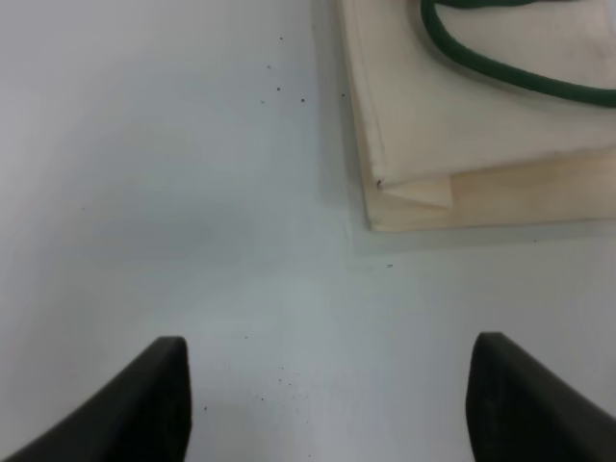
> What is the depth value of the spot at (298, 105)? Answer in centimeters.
48.6 centimeters
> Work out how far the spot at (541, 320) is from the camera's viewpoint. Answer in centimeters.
38.6 centimeters
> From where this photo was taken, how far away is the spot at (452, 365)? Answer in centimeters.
37.1 centimeters
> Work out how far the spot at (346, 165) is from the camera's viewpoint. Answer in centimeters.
45.5 centimeters
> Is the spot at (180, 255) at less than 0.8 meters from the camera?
yes
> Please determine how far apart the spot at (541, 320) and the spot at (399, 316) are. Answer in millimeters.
92 millimeters
